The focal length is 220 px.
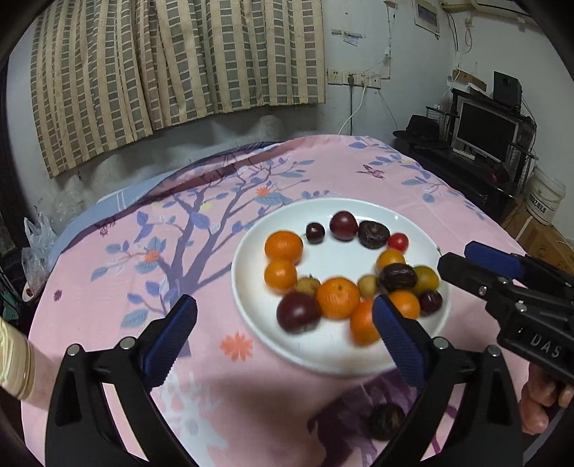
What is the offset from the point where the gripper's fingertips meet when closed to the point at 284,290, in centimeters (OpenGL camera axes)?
(0.1, -2.1, -9.3)

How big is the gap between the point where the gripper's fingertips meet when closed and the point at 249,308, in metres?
0.087

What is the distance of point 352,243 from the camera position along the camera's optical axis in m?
0.296

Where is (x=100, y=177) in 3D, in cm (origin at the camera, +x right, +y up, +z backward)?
(-92.3, 29.6, -79.7)

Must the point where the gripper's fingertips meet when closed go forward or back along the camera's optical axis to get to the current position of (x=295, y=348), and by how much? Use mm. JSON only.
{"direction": "forward", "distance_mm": 50}

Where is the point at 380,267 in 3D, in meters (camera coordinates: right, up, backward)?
(0.108, -0.034, -0.229)

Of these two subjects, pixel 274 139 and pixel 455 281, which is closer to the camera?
pixel 455 281

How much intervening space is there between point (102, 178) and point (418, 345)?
1.262 metres

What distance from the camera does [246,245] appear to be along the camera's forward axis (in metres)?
0.266

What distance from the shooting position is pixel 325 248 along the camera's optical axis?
0.292 metres

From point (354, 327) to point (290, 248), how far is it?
0.379ft

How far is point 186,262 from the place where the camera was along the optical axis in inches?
11.24

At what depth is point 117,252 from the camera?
1.007 feet

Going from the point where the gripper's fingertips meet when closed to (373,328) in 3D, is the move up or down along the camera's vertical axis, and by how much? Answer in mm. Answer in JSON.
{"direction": "down", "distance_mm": 43}

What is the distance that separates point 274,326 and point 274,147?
45.4 centimetres

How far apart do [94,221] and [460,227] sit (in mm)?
726

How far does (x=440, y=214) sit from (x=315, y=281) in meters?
0.284

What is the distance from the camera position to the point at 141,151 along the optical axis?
82.5 centimetres

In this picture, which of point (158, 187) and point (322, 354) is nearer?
point (322, 354)

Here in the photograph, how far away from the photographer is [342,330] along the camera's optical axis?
0.199 meters

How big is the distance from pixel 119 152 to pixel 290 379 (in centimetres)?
112.5

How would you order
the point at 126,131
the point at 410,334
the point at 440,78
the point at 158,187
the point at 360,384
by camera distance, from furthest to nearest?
the point at 440,78, the point at 126,131, the point at 158,187, the point at 360,384, the point at 410,334

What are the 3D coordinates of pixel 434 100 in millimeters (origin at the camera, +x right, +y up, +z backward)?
(998, 898, -993)

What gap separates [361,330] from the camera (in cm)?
16.7

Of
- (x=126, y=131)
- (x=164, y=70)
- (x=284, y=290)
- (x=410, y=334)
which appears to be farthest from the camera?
(x=126, y=131)

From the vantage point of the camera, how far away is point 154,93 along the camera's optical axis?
0.614m

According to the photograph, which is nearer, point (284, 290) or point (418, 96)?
point (284, 290)
